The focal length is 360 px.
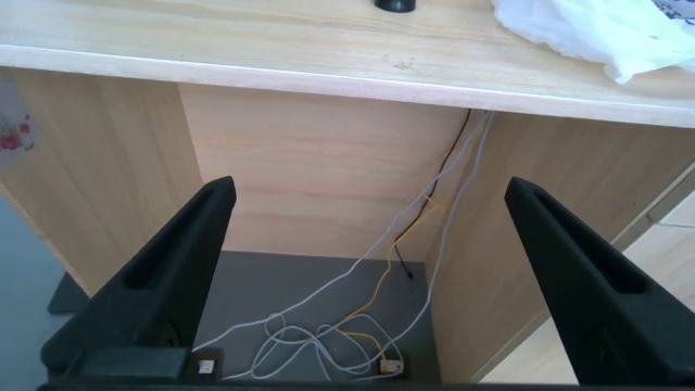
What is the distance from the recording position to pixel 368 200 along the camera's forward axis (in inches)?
44.58

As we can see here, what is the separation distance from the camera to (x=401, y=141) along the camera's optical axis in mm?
974

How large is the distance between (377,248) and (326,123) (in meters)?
0.53

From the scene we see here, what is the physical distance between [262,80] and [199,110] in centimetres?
71.1

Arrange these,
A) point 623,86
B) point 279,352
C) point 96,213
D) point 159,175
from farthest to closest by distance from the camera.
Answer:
point 279,352, point 159,175, point 96,213, point 623,86

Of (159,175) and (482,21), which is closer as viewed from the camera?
(482,21)

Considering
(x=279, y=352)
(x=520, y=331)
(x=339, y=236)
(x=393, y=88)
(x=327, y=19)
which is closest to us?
(x=393, y=88)

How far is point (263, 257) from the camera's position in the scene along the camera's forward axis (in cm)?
131.5

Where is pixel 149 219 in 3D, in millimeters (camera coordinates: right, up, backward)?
(-408, -38, -759)

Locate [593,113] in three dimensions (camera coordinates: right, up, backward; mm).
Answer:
(203, 73, -309)

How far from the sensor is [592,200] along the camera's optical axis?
1.841 ft

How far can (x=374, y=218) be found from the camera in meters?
1.19

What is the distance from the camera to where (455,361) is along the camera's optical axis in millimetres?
1020

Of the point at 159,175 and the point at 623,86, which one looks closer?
the point at 623,86

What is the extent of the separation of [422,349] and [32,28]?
45.41 inches

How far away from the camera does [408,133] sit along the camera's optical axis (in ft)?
3.14

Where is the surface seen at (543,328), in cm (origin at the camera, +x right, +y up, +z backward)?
(34.5, -22.6, -66.0)

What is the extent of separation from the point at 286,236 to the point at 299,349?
36.2cm

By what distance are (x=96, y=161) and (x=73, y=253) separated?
150mm

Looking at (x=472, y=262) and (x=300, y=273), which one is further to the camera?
(x=300, y=273)

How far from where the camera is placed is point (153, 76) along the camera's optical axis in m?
0.29

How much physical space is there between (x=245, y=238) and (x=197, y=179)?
12.07 inches

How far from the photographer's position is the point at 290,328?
3.812 ft
